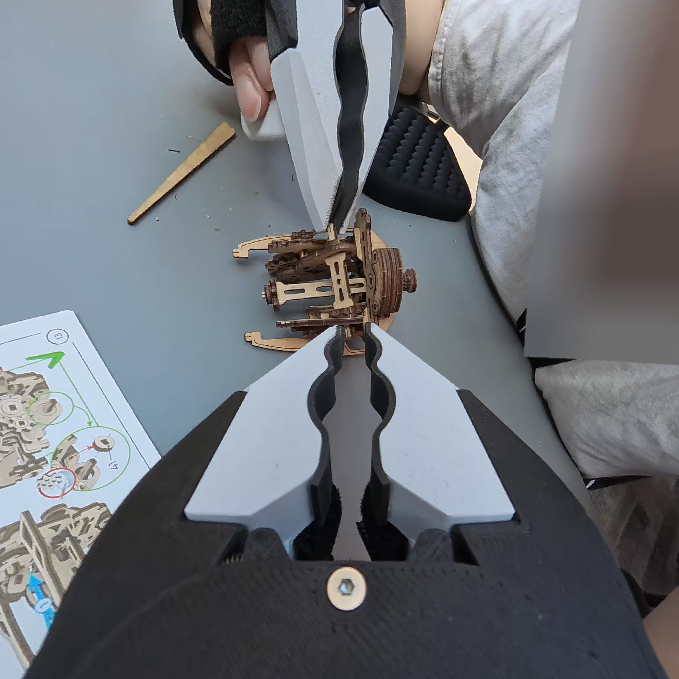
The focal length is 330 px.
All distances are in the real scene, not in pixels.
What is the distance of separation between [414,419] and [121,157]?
196 mm

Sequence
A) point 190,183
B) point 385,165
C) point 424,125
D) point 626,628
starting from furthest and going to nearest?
point 424,125
point 385,165
point 190,183
point 626,628

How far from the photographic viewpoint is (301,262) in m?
0.167

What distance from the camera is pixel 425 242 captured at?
1.045 feet

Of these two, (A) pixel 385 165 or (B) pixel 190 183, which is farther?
(A) pixel 385 165

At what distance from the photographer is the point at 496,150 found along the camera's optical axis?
337mm

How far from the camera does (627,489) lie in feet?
6.590

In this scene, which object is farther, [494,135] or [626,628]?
[494,135]

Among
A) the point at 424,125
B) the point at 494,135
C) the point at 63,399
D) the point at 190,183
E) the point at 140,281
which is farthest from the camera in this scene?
the point at 424,125

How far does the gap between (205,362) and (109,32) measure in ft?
0.655

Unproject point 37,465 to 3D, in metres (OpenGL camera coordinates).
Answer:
(-0.103, -0.044, -0.118)

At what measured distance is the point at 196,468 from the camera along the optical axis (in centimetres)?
7.4

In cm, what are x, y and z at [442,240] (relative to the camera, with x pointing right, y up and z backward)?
(10.6, 9.9, -33.9)

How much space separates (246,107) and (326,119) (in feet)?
0.145

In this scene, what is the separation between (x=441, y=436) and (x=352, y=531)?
0.123 meters

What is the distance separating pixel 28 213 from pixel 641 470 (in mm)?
442

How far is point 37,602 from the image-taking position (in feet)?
0.344

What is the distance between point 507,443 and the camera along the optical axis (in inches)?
2.96

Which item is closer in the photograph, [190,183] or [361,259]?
[361,259]

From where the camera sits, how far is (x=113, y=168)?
176 mm

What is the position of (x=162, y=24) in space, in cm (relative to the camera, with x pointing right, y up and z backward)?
(-11.2, 20.0, -23.1)

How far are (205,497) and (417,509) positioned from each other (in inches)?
1.69

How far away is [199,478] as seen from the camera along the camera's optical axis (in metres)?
0.071
